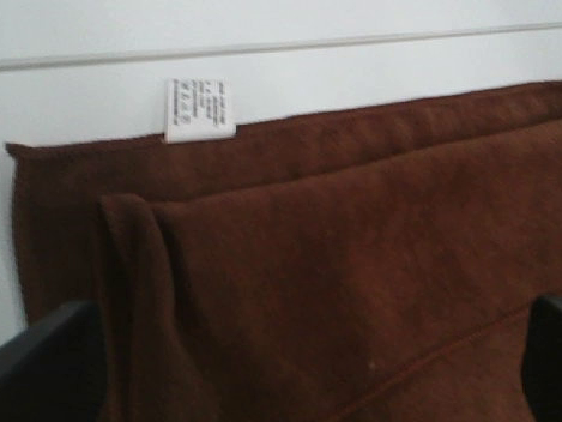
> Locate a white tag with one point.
(x=199, y=109)
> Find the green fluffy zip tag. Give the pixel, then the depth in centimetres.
no green fluffy zip tag visible
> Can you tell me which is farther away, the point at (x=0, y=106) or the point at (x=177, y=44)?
the point at (x=177, y=44)
